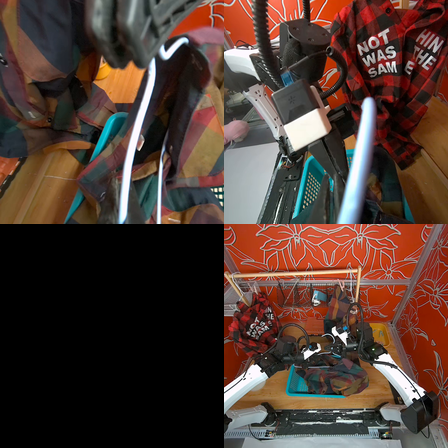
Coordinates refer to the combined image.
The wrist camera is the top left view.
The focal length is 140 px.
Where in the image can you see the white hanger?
(150, 82)

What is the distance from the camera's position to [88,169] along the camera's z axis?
24.8cm

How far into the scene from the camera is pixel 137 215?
0.216 feet

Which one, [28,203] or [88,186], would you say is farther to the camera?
[28,203]

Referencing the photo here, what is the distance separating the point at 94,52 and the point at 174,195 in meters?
0.266

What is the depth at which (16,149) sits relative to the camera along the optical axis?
0.315 metres

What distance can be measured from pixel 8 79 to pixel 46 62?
3.37 inches

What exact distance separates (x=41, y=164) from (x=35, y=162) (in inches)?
0.87

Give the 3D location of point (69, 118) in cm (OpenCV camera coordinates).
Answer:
(-9.8, 1.4, 34.1)

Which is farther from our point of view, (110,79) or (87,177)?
(110,79)

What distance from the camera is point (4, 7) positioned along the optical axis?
17.0 cm

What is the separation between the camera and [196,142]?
192mm

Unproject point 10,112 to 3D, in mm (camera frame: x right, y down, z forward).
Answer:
(-226, 1, 333)

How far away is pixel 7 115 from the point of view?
332mm

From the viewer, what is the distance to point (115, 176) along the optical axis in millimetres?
224

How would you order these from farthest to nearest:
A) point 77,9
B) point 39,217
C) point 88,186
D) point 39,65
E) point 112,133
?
point 39,217
point 112,133
point 88,186
point 39,65
point 77,9

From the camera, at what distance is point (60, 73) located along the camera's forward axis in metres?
0.204

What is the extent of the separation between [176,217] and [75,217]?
0.162m
